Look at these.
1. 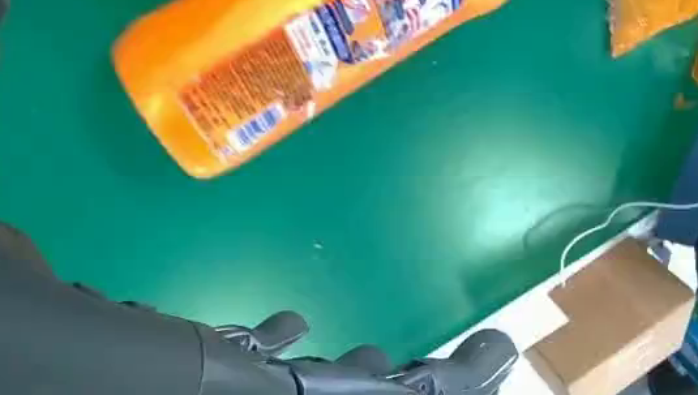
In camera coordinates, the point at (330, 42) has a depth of 281 mm.
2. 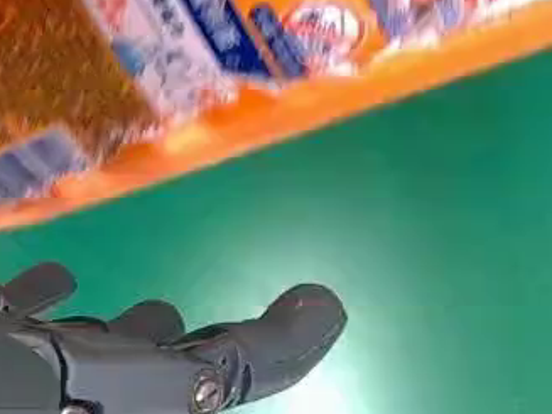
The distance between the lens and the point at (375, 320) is 308 mm.
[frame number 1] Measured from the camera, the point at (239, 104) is 280 mm away.
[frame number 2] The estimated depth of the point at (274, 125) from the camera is 155 mm.
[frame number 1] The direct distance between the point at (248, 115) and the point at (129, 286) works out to 202 mm.
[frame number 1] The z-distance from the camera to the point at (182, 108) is 269 mm.
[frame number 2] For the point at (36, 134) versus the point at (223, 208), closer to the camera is the point at (36, 134).
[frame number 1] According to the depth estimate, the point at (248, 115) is 286 mm from the camera.
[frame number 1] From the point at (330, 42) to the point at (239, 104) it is 54 mm.
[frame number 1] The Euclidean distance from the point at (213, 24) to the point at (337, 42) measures 59 mm.
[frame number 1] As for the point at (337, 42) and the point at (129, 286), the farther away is the point at (129, 286).
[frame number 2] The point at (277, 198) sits 253 mm from the camera.
